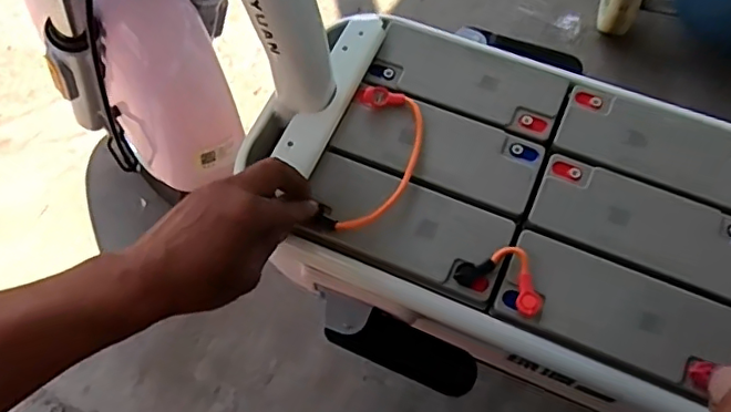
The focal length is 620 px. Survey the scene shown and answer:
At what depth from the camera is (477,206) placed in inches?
19.41

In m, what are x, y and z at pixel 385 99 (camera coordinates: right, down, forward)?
(0.017, -0.090, 0.521)

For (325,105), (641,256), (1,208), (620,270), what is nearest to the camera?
(641,256)

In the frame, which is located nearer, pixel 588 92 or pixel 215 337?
pixel 588 92

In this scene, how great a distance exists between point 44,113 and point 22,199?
14.9cm

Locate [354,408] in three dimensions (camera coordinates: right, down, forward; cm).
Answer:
(-1.1, 21.9, 67.1)

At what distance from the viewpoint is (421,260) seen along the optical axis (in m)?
0.472

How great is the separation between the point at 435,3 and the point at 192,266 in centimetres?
75.8

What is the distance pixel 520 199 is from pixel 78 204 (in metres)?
0.589

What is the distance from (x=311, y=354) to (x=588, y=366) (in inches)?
12.80

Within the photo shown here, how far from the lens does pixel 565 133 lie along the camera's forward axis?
0.512 metres

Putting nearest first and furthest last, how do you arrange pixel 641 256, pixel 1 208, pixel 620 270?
pixel 641 256
pixel 620 270
pixel 1 208

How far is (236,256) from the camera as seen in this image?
0.406m

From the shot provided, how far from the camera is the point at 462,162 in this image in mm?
501

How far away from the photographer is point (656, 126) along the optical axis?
51.2 centimetres

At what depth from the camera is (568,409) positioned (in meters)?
0.670

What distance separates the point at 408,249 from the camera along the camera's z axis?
0.475 metres

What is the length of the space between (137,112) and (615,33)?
714 millimetres

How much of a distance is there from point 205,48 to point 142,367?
1.185 ft

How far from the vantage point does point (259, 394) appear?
2.236 ft

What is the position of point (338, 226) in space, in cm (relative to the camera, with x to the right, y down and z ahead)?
(-2.1, 1.6, 47.7)

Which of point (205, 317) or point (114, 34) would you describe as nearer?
point (114, 34)

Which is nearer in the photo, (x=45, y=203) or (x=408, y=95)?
(x=408, y=95)
